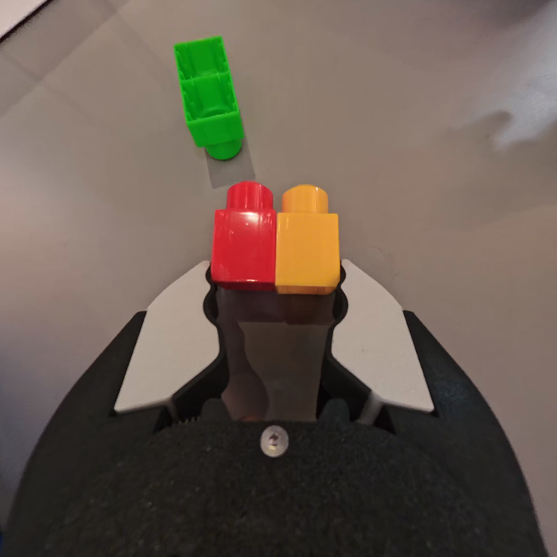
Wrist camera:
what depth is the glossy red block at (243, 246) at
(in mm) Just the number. 115
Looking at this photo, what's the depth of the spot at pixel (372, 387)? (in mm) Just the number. 63
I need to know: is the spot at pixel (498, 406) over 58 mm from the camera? Yep.
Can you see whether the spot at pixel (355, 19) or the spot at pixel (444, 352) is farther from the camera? spot at pixel (355, 19)
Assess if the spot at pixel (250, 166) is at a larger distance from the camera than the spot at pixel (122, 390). Yep.
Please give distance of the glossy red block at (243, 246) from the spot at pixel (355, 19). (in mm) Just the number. 241
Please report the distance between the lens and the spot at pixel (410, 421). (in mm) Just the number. 56
